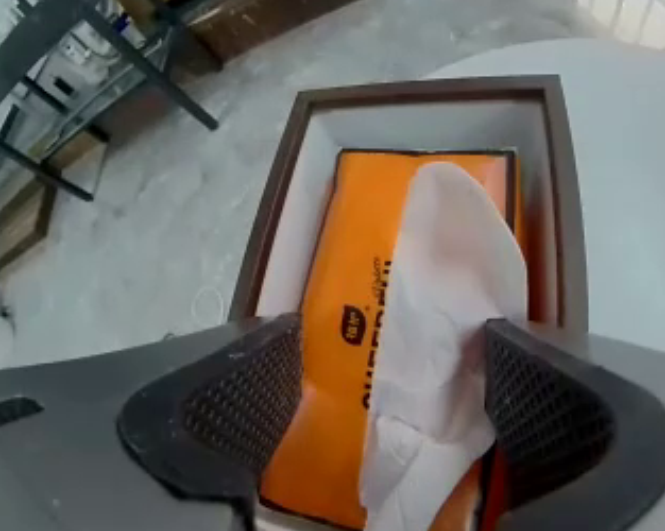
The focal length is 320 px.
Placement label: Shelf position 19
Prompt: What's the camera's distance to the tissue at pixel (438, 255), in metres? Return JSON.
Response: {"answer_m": 0.11}

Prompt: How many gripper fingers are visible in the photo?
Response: Two gripper fingers.

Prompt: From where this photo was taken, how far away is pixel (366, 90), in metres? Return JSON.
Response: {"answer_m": 0.13}

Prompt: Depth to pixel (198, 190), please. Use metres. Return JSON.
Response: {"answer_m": 1.27}

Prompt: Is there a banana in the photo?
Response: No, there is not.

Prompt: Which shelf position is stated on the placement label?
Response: Shelf position 19.

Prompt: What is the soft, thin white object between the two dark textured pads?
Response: It is a sheet of tissue paper.

